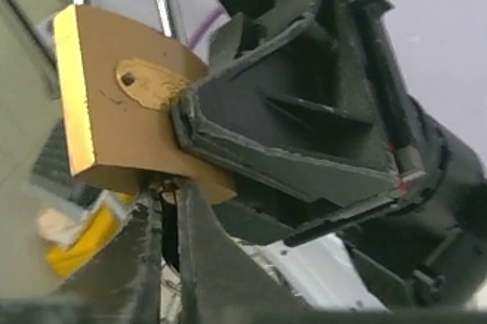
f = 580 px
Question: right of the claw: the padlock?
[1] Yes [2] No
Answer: [2] No

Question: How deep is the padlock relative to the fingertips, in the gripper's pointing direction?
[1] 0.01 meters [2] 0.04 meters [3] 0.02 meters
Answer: [3] 0.02 meters

